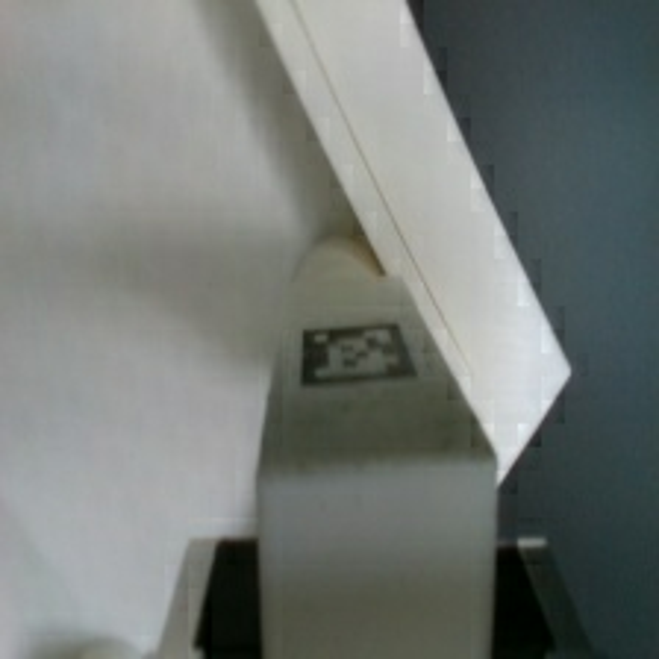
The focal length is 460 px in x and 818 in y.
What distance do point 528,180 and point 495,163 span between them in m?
0.011

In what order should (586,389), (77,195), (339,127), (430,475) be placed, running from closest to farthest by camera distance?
(430,475), (339,127), (77,195), (586,389)

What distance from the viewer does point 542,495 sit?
167 mm

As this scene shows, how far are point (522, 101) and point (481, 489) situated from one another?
10.5 cm

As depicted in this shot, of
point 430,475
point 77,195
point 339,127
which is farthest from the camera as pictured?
point 77,195

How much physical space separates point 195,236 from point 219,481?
0.153ft

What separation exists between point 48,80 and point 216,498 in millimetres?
87

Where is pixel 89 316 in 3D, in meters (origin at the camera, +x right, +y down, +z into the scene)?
(-0.076, -0.001, 0.145)

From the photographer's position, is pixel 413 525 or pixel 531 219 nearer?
pixel 413 525

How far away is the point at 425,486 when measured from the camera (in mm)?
62

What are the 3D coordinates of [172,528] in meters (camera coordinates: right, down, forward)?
(-0.055, 0.039, 0.158)

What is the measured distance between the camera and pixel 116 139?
0.138 metres

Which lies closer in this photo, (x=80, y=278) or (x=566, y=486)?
(x=80, y=278)

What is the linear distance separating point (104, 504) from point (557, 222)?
0.519 feet

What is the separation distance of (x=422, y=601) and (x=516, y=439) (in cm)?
7.8

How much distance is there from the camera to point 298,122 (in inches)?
5.50

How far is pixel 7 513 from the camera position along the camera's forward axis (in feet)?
0.507

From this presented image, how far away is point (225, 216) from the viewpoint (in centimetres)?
14.3

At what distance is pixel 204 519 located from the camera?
15.8 centimetres

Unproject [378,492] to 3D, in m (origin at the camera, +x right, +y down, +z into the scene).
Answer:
(0.006, 0.012, 0.061)

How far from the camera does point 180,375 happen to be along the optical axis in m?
0.150

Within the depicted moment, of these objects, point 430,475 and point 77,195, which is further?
point 77,195

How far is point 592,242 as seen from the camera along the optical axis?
0.154 m
